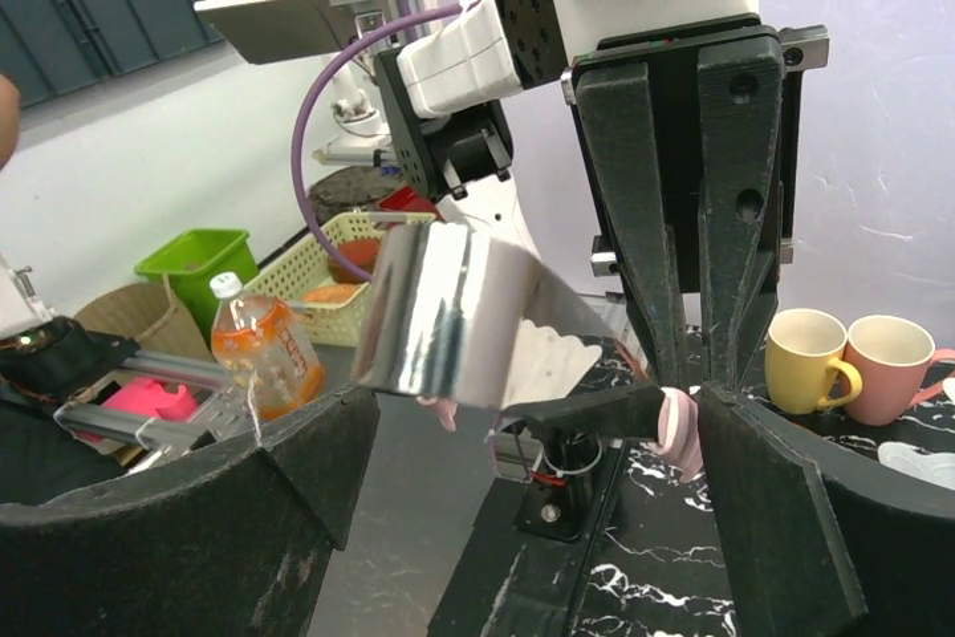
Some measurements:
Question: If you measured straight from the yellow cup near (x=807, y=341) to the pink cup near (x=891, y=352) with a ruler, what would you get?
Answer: 3.4 inches

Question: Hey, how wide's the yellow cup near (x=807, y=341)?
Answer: 3.3 inches

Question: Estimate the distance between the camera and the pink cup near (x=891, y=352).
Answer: 24.2 inches

